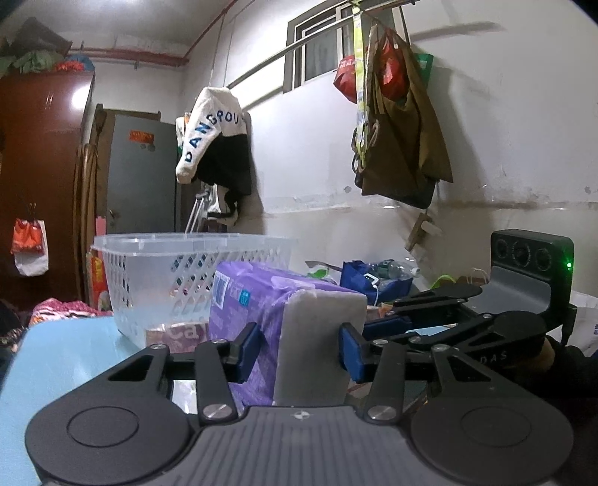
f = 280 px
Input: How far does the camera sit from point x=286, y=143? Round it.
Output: around 4 feet
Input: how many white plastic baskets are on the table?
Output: There is one white plastic basket on the table.
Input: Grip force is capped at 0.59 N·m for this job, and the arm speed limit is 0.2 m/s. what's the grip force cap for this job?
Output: The grip force cap is 0.59 N·m.
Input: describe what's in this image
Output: A gripper's jaws are around a purple packet on a light blue table, with a white plastic basket behind it, a second gripper device at the right, and bags and clothing hanging along a pale wall.
